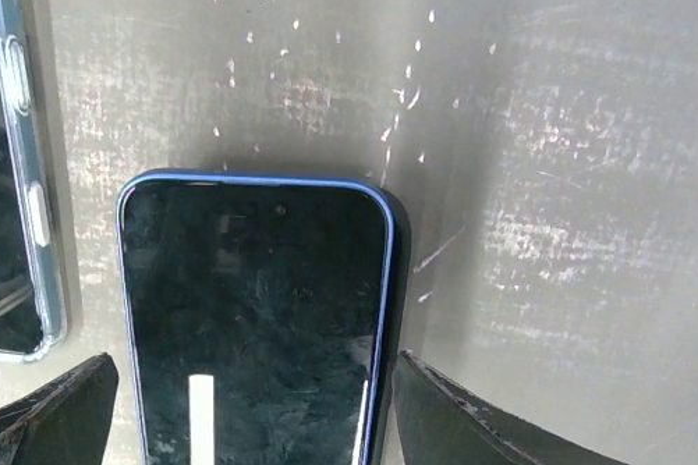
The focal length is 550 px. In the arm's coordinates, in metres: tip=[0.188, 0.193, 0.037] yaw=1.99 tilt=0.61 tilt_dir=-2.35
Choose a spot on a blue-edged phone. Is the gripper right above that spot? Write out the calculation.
Blue-edged phone: pixel (255, 372)
Spot straight below the gripper: (255, 366)
Gap right in the picture ~ 0.001 m
Gap up in the picture ~ -0.001 m
Picture right, in the arm's axes = (cos(yaw), sin(yaw)) = (cos(1.99), sin(1.99)) = (-0.407, 0.913)
Picture up, in the arm's axes = (-sin(yaw), cos(yaw)) = (-0.913, -0.407)
Move = gap right * picture right + gap up * picture up = 0.001 * (-0.407, 0.913) + (-0.001) * (-0.913, -0.407) = (0.001, 0.001) m
Goal = tip + move = (0.188, 0.193) + (0.001, 0.001) = (0.189, 0.194) m
Distance to move = sqrt(0.001**2 + 0.001**2) = 0.001 m
Lined up (within 0.02 m)? 0.001 < 0.02, so yes
